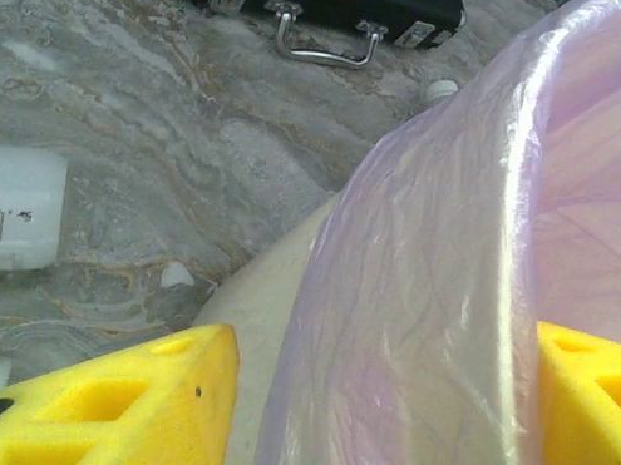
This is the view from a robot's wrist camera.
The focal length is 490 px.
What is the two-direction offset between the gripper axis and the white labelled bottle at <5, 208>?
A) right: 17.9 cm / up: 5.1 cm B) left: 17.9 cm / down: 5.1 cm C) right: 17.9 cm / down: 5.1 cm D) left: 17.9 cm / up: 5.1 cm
B
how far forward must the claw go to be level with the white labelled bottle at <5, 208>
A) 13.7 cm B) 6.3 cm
A
